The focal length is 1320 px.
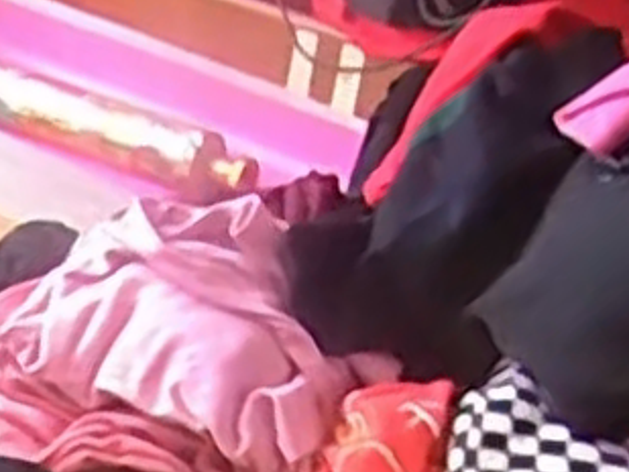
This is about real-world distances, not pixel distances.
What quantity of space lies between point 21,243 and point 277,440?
353 mm

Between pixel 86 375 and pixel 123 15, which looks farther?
pixel 123 15

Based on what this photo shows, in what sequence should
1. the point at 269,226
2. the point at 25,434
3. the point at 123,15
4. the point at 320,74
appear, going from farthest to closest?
the point at 123,15
the point at 320,74
the point at 269,226
the point at 25,434

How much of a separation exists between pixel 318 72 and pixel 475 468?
2.560 ft

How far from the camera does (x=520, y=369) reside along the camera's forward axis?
90.0cm

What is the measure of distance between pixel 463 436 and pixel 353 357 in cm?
12.6

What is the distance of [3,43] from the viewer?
6.188 feet

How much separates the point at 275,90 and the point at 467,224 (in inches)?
26.69

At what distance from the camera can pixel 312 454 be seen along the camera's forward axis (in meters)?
0.88

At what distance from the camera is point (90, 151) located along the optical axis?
1.53 meters

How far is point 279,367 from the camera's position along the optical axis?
916mm

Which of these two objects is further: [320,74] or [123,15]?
[123,15]

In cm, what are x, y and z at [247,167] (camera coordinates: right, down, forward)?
(-7.5, -7.5, 146.5)

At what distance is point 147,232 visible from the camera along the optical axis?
3.132 ft

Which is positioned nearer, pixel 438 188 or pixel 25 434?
pixel 25 434

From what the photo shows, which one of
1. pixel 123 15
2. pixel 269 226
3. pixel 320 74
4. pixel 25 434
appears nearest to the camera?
pixel 25 434

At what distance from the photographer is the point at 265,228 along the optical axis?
960 mm

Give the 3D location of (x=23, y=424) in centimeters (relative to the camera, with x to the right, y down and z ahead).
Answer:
(-19.6, 12.7, 87.4)

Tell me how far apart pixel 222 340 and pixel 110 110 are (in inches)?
25.82

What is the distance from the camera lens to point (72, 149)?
5.084 feet

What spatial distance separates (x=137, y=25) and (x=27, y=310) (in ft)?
2.81

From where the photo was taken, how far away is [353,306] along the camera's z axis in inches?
37.58

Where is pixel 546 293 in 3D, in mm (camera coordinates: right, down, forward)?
(155, 39, 901)
